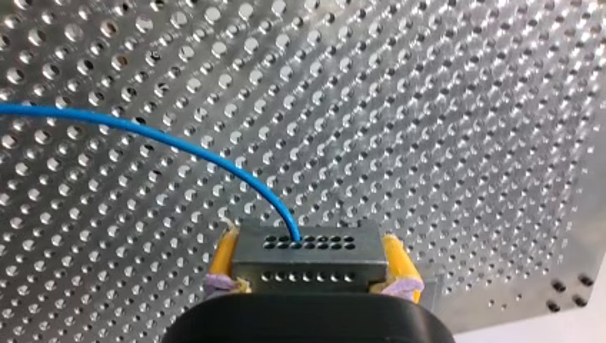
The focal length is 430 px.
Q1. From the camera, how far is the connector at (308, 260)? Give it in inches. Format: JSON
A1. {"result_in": 4.3}

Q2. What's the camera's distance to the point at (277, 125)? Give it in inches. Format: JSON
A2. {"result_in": 11.5}

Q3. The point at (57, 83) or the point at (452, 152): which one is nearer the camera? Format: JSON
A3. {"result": "point at (57, 83)"}

